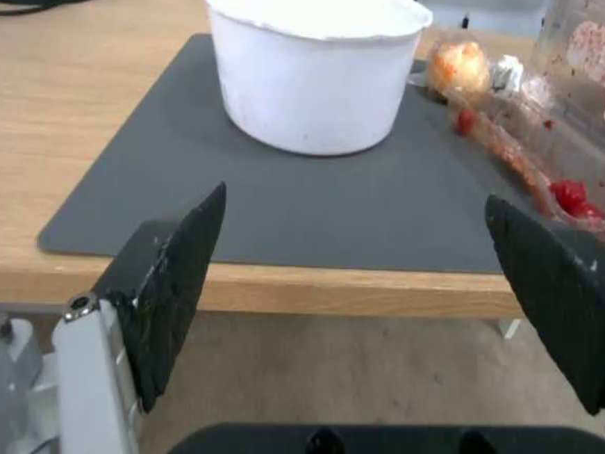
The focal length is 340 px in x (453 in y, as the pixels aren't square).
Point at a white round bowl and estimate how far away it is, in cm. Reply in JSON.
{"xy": [315, 48], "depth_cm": 26.9}
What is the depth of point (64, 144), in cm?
30.1
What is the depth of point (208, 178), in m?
0.289
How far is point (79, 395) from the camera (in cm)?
6.1
